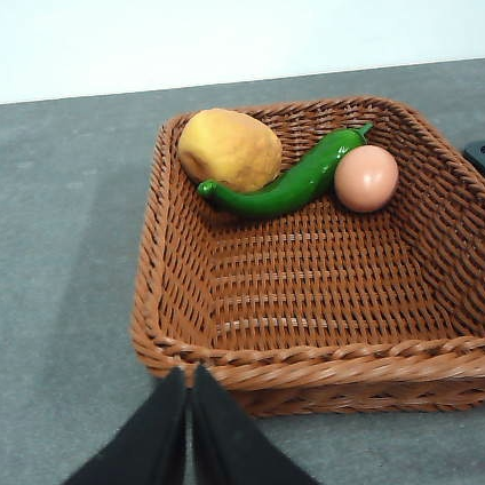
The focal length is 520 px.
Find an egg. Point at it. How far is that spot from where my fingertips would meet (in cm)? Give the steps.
Where the fingertips would meet: at (193, 381), depth ≈ 12.3 cm
Egg: at (367, 173), depth ≈ 35.4 cm
Ahead = object depth − fingertip depth = 35.4 − 12.3 = 23.1 cm
Right of the fingertips ≈ 12.0 cm
Down from the fingertips ≈ -8.7 cm
Straight-line distance = √(ahead² + right² + down²) = √(23.1² + 12.0² + (-8.7)²) = 27.4 cm
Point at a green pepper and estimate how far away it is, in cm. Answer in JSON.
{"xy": [309, 179], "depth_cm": 37.7}
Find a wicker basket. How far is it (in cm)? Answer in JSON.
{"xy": [324, 307], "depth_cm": 30.2}
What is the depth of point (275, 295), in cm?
31.3
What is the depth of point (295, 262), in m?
0.339
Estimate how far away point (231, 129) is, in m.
0.352
